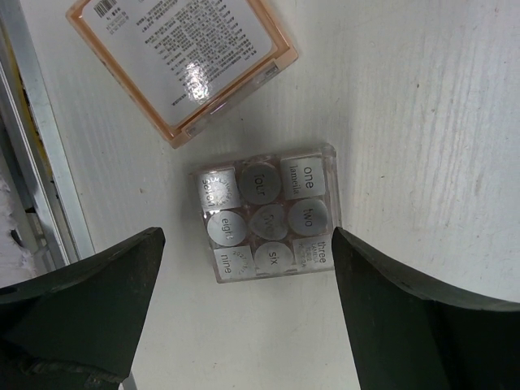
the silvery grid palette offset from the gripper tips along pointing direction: 0.012 m.
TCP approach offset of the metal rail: 0.042 m.
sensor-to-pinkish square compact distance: 0.134 m.
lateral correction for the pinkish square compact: Left.
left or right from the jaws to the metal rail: Left.
